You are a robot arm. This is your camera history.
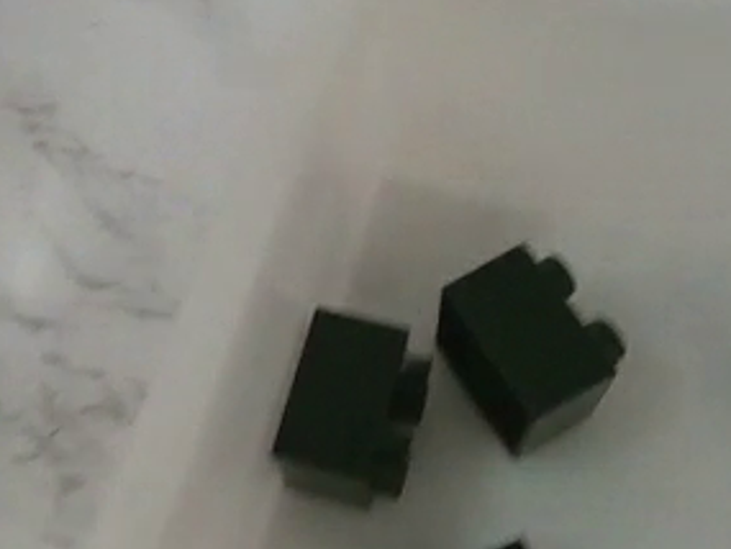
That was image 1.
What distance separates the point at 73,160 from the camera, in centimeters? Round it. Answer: 25
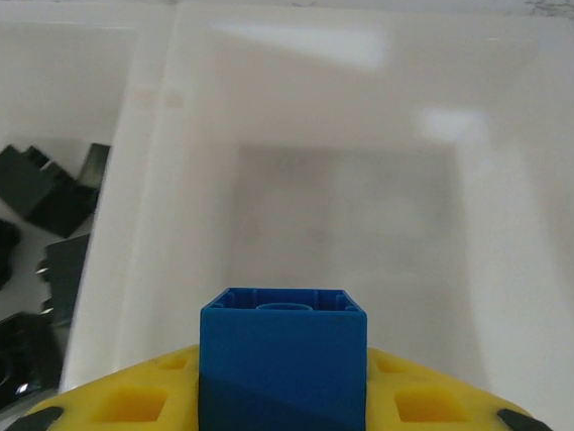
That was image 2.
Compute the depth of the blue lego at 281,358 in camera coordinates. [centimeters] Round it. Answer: 7
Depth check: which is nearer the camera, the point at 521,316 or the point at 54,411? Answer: point at 54,411
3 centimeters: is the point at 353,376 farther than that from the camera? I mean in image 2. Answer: Yes
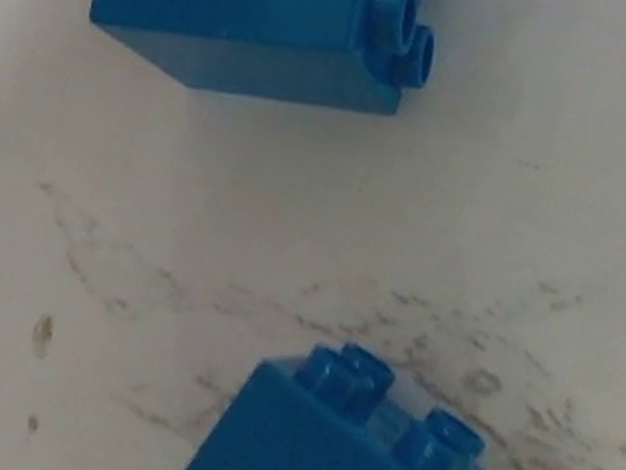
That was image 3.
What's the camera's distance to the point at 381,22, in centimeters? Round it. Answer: 10
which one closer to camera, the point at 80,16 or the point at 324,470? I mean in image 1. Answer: point at 324,470
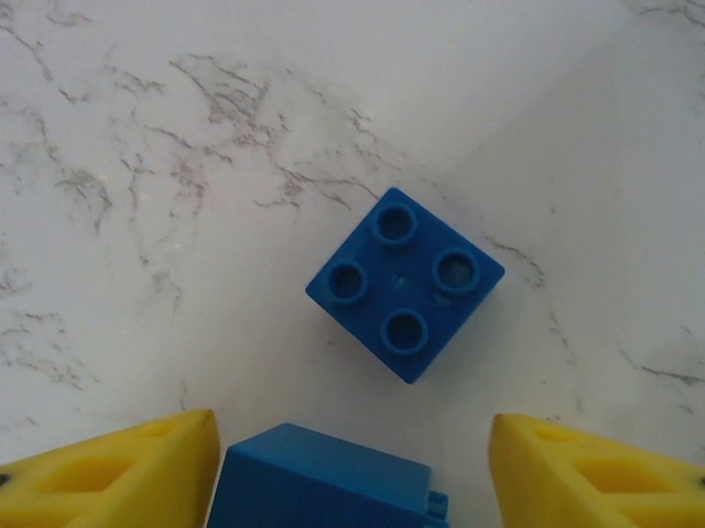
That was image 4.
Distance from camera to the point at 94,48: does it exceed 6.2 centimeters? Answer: Yes
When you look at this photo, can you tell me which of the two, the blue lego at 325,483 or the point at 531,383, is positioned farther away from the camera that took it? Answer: point at 531,383
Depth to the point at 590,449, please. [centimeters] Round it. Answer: 7
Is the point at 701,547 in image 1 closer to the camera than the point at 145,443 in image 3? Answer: No
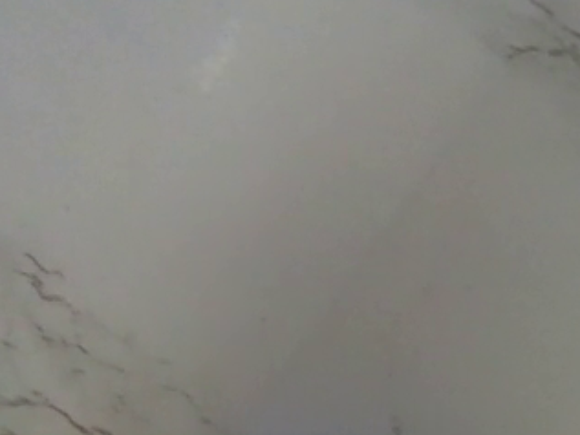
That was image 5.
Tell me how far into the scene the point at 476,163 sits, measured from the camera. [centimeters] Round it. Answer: 11
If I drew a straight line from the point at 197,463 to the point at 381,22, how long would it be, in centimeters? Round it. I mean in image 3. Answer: 6
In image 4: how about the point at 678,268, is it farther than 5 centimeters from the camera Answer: Yes
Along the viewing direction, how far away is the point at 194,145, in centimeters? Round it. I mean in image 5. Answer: 11
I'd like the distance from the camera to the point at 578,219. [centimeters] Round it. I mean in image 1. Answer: 24
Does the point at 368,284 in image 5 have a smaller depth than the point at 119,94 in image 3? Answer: Yes
